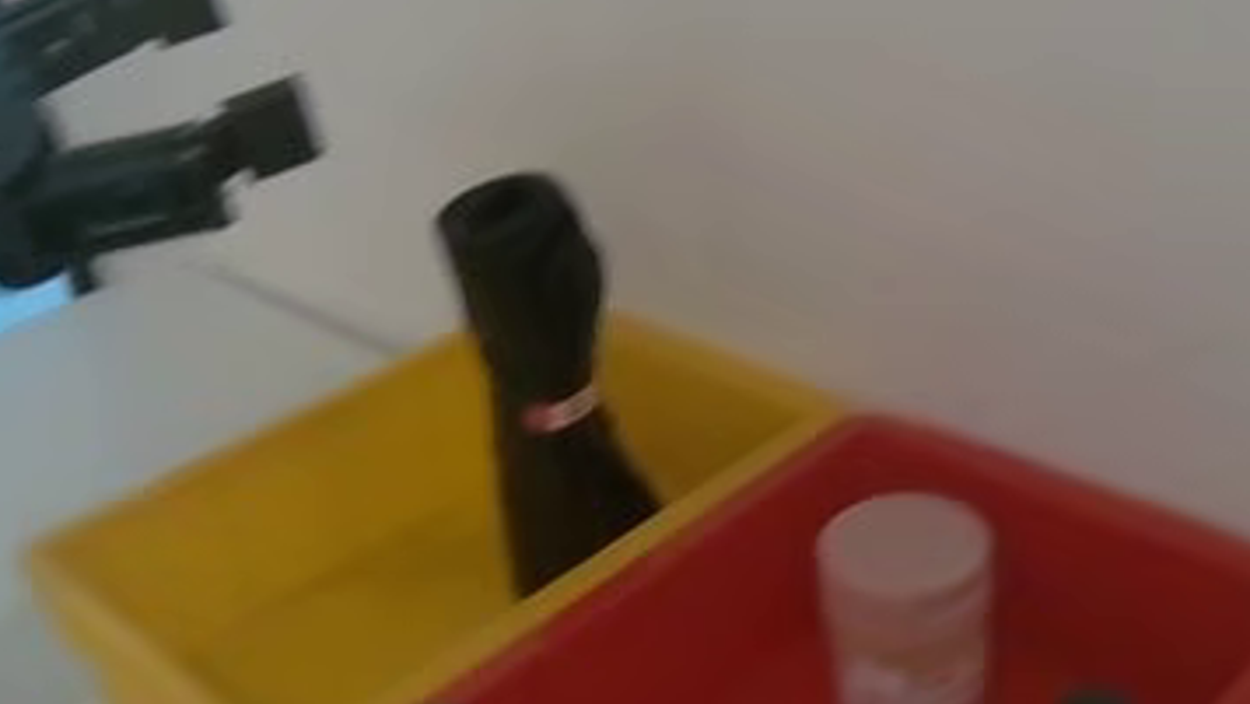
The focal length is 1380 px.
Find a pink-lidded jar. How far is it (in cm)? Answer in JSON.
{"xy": [901, 558], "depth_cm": 39.7}
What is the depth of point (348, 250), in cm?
71.3
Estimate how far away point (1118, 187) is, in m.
0.395
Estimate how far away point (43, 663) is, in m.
0.522
